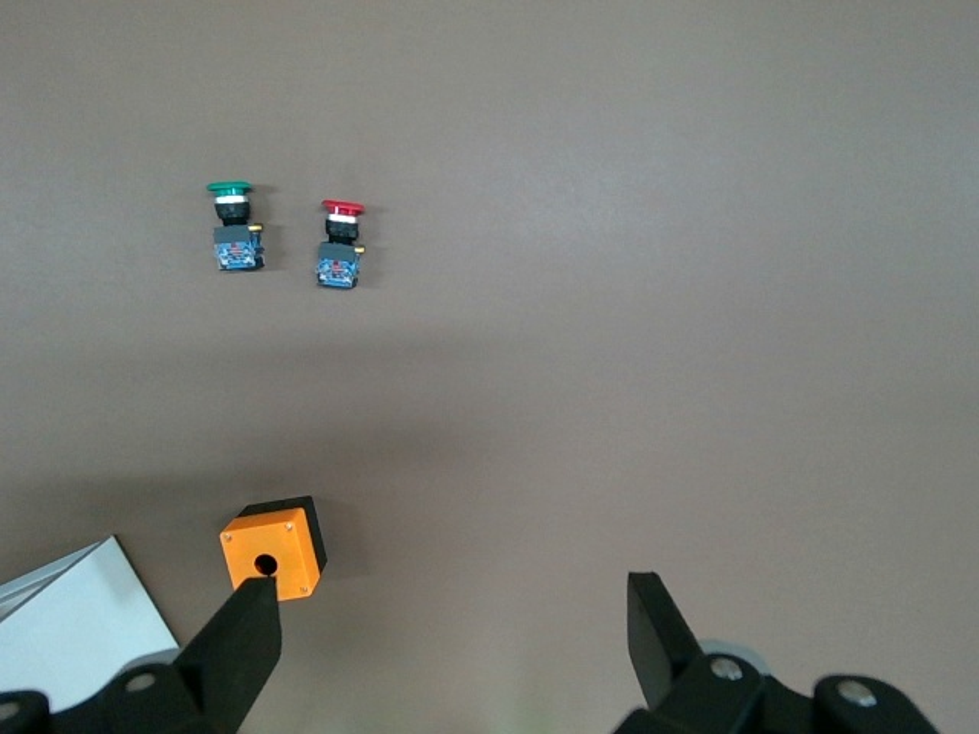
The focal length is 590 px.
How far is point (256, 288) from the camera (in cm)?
57.3
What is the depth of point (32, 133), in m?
0.543
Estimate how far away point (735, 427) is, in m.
0.609
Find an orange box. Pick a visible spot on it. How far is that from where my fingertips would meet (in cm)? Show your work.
Where the fingertips would meet: pixel (454, 584), depth ≈ 16.4 cm
Orange box: pixel (273, 539), depth ≈ 55.4 cm
Forward = object depth - fingertip depth = 55.4 - 16.4 = 39.0 cm
Right of the fingertips ≈ -19.6 cm
Down from the fingertips ≈ 10.0 cm
Total distance = √(forward² + right² + down²) = √(39.0² + (-19.6)² + 10.0²) = 44.8 cm
